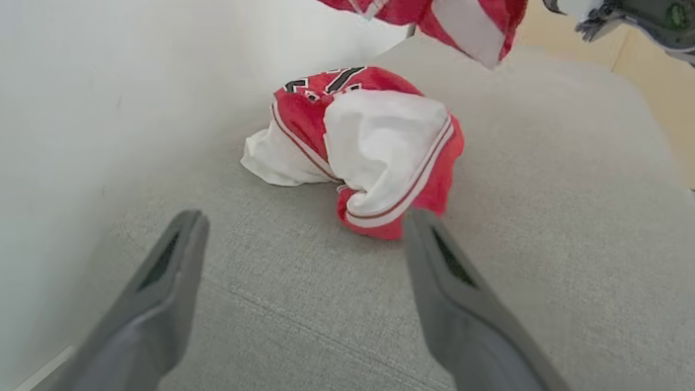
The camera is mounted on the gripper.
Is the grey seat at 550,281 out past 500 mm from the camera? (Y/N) N
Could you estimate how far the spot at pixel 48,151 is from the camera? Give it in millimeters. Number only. 440
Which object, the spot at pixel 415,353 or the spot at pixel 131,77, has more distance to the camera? spot at pixel 131,77
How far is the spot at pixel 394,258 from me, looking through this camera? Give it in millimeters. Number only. 372
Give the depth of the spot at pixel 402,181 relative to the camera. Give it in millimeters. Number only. 357
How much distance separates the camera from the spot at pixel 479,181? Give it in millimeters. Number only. 475
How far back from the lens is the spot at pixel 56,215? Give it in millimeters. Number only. 477
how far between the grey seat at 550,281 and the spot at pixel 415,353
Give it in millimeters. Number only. 127
